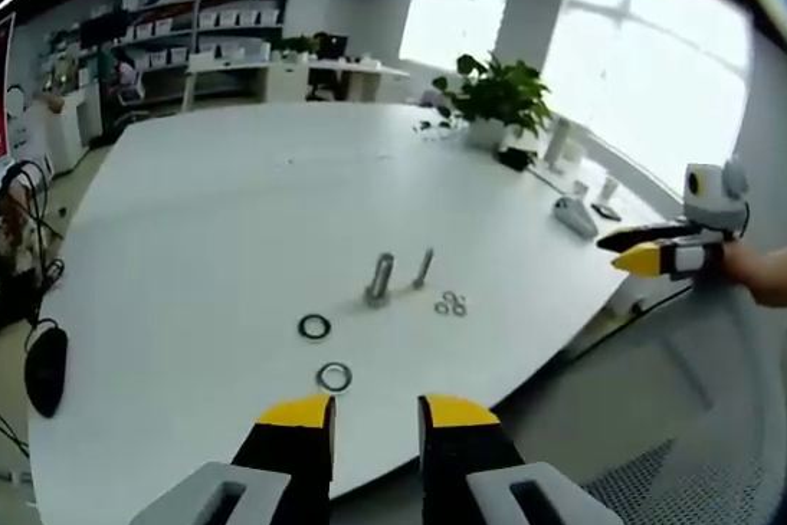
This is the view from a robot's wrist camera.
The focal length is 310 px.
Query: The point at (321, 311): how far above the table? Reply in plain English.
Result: Relative to the table, the height of the point at (321, 311) is 0 millimetres.
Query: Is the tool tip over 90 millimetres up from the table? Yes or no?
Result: yes
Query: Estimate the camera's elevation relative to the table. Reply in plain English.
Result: The camera is 272 millimetres above the table.
